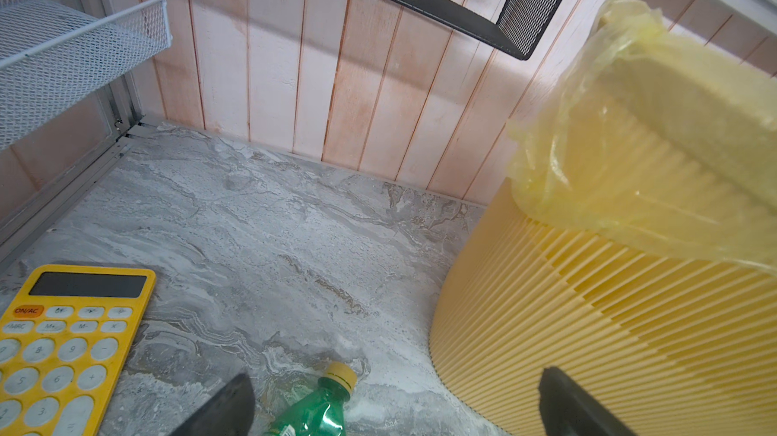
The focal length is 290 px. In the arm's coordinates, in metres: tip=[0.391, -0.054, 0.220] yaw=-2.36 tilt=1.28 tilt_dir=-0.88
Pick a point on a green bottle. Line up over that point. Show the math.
Green bottle: at (309, 428)
Going straight down, the gripper lands: below the picture
Offset right in the picture ≈ -0.014 m
Offset up in the picture ≈ 0.028 m
Picture right, in the arm's axes = (cos(yaw), sin(yaw)) = (cos(-2.36), sin(-2.36)) = (-0.710, -0.704)
Picture up, in the arm's axes = (-sin(yaw), cos(yaw)) = (0.704, -0.710)
Move = offset right · picture right + offset up · picture up = -0.014 · (-0.710, -0.704) + 0.028 · (0.704, -0.710) = (0.030, -0.010) m
Goal = tip + move = (0.391, -0.054) + (0.030, -0.010) = (0.421, -0.064) m
Distance to move = √(0.030² + (-0.010)²) = 0.032 m
Lined up already (within 0.02 m)? 0.032 ≥ 0.02, so no
